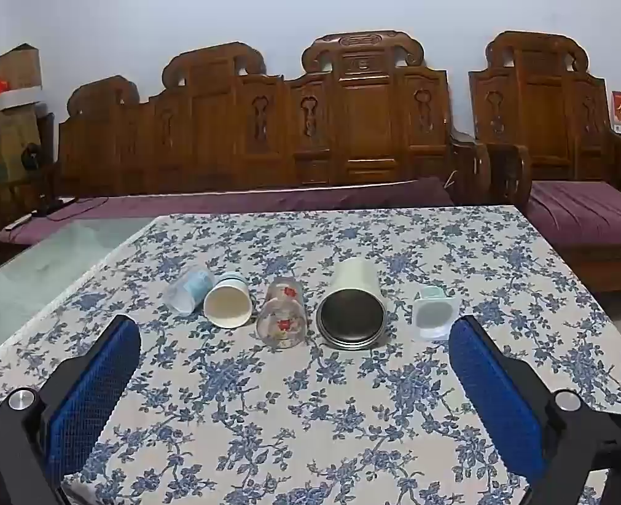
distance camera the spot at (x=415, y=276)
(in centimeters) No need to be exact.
64

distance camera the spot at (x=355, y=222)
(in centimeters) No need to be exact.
89

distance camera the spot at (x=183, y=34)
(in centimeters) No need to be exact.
154

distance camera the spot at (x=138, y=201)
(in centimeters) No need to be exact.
165

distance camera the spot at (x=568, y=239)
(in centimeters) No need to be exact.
91

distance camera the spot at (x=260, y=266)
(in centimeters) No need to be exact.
73

